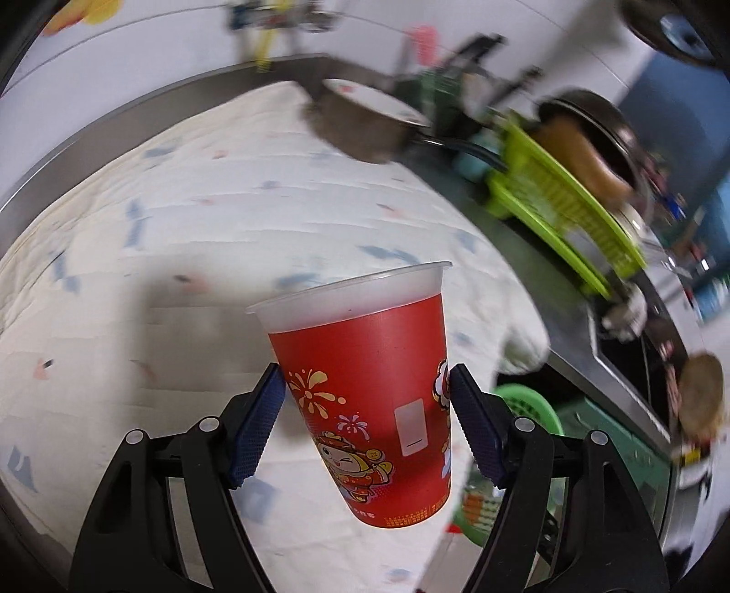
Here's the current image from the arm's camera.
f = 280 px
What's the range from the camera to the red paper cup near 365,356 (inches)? 3.4 in.
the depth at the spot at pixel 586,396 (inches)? 16.8 in.
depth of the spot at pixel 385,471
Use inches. 3.6 in.
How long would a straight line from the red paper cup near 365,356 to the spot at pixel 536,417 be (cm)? 48.3 cm.
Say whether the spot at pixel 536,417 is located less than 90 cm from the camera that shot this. Yes.
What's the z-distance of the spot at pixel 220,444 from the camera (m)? 0.066 m.
